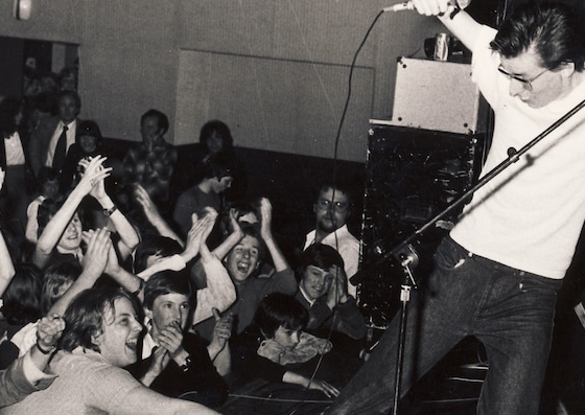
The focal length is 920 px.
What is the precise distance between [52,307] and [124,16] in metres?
1.81

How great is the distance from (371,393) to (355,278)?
1.91 m

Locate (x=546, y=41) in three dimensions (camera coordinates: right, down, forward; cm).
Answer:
(68, -44, 245)

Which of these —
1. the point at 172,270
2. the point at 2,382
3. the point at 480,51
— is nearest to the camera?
the point at 480,51

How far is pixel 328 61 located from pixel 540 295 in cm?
267

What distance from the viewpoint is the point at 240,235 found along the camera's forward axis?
4642 mm

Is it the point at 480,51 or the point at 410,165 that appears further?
the point at 410,165

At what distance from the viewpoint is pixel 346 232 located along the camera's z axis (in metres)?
4.83

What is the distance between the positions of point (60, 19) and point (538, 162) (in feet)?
10.1

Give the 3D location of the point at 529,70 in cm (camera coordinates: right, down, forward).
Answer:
(64, -37, 249)

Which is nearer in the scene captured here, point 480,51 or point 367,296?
point 480,51

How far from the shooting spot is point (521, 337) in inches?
101

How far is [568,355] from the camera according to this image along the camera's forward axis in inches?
154

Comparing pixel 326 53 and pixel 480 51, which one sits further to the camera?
pixel 326 53

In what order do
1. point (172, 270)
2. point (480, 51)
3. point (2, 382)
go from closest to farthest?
point (480, 51), point (2, 382), point (172, 270)

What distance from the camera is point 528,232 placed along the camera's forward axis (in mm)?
2583

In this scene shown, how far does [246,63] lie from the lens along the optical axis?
202 inches

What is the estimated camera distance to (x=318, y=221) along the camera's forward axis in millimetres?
4842

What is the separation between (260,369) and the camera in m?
4.28

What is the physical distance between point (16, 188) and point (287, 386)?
151cm

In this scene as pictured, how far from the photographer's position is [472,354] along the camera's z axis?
14.3ft

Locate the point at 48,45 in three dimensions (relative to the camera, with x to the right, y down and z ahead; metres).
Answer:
(-1.29, -0.85, 4.95)

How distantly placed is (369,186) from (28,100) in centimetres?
187
